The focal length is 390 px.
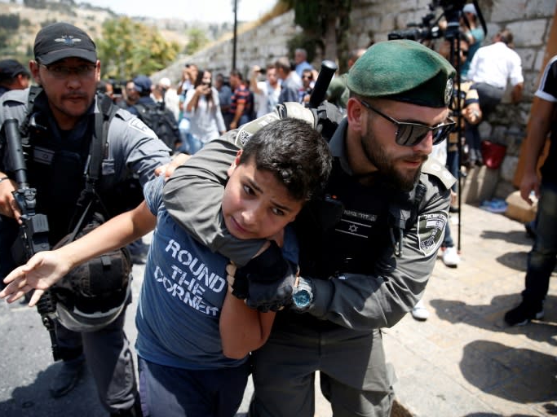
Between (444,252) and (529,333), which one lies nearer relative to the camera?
(529,333)

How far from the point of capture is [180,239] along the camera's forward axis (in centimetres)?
139

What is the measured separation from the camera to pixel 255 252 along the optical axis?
1134mm

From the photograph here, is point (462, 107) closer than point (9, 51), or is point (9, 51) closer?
point (462, 107)

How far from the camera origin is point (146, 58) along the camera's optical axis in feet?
135

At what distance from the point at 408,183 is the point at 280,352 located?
0.84 meters

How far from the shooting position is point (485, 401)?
7.73 feet

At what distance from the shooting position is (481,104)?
218 inches

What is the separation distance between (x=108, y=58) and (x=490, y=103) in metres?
50.5

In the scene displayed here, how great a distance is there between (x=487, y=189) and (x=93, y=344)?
20.1 feet

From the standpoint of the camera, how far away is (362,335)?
1.65 meters

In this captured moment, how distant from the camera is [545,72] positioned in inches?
111

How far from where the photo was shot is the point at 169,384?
1436mm

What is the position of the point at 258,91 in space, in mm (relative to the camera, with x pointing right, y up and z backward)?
(-418, 2374, -7946)

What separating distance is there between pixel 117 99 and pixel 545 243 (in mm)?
6695

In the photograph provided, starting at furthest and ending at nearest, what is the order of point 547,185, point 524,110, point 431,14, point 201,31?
point 201,31 → point 524,110 → point 431,14 → point 547,185

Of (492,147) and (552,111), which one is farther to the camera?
(492,147)

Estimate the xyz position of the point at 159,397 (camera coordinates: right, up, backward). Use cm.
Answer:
(-44, -69, -142)

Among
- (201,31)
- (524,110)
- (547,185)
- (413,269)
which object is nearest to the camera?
(413,269)

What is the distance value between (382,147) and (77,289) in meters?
1.44

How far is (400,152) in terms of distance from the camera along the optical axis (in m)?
1.30

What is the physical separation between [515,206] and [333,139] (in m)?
4.97

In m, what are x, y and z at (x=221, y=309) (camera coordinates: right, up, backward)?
(-0.20, -0.35, -1.35)
